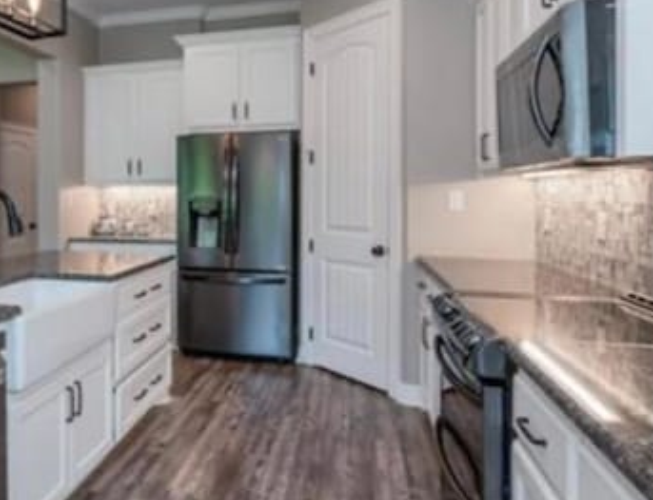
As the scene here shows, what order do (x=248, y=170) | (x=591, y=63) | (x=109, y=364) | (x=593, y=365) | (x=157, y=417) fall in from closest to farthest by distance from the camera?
(x=593, y=365), (x=591, y=63), (x=109, y=364), (x=157, y=417), (x=248, y=170)

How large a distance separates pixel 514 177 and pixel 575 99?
197cm

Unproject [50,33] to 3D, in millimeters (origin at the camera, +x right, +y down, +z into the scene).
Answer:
(-1384, -1086, 2736)

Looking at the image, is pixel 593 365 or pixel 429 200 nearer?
pixel 593 365

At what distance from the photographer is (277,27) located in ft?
15.4

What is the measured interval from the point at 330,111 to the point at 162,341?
6.26 ft

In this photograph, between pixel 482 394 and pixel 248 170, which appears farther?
pixel 248 170

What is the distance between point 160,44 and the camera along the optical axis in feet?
16.9

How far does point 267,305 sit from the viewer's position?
4.33 meters

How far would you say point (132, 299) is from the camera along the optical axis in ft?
9.24

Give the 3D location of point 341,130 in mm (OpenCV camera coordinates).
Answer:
(82, -808, 3936)

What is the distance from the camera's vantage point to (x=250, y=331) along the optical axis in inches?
172

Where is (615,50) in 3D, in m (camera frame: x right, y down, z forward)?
(0.69, -0.49, 1.50)

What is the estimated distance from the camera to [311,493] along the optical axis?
246 centimetres

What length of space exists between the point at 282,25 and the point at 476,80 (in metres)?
2.17

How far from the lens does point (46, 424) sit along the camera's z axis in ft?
6.50

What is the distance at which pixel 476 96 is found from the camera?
344 centimetres

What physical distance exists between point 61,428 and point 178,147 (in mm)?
2787

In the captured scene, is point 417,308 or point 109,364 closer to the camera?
point 109,364

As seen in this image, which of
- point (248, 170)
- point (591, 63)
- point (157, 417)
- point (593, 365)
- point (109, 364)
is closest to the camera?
point (593, 365)

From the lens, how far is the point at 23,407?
1818mm

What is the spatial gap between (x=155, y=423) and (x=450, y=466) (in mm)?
1815

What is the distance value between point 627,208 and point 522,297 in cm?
52
